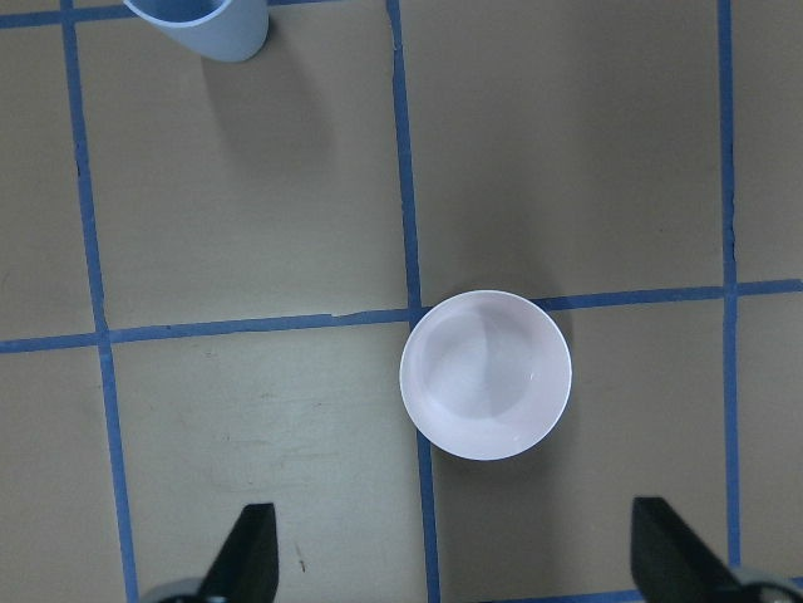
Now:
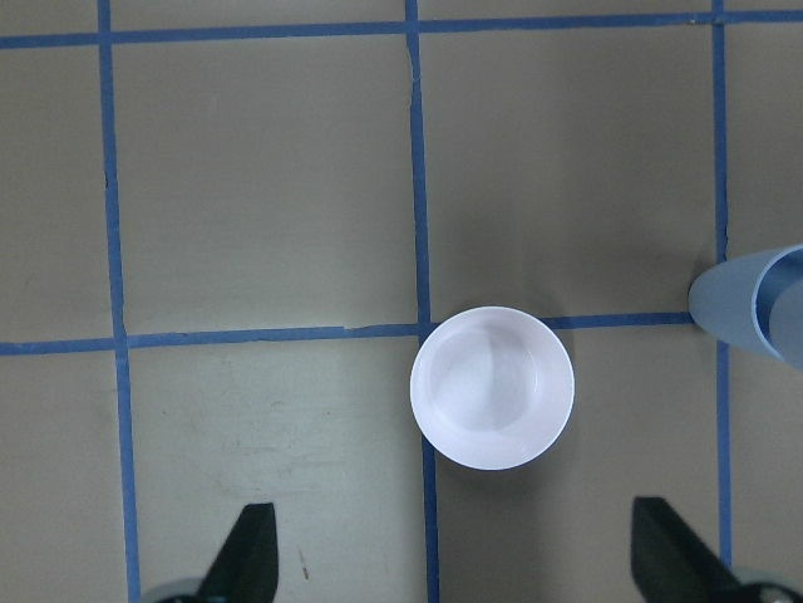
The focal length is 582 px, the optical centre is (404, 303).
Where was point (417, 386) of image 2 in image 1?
[408, 374]
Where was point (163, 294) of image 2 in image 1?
[143, 286]
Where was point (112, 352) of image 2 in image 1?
[95, 347]
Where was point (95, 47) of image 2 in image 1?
[58, 26]
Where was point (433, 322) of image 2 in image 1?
[424, 306]
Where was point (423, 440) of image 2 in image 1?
[416, 430]
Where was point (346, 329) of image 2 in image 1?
[334, 317]
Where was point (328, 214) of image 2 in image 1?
[310, 197]
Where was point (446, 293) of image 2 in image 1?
[436, 275]
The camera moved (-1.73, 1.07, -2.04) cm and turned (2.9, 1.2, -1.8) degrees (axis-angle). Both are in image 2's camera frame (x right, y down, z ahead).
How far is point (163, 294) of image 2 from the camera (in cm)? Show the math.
Match in image 1: (143, 286)
Lens distortion: small
Corrected for the turn = (143, 286) rotated by (-2.9, -1.2, 1.8) degrees = (129, 307)
Shift in x = 129 − 163 = -34 px
Pixels from centre = 129 − 404 = -275 px
Depth = (focal length × move right − pixels from centre × move ahead) / shift = (582 × (-1.73) − (-275) × (-2.04)) / (-34) = (-1006.86 − 561) / (-34) = -1567.86 / (-34) = 46.1 cm
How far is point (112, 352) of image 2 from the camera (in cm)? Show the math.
Match in image 1: (95, 347)
Lens distortion: small
Corrected for the turn = (95, 347) rotated by (-2.9, -1.2, 1.8) degrees = (76, 367)
Shift in x = 76 − 112 = -36 px
Pixels from centre = 76 − 404 = -328 px
Depth = (focal length × move right − pixels from centre × move ahead) / shift = (582 × (-1.73) − (-328) × (-2.04)) / (-36) = (-1006.86 − 669.12) / (-36) = -1675.98 / (-36) = 46.6 cm
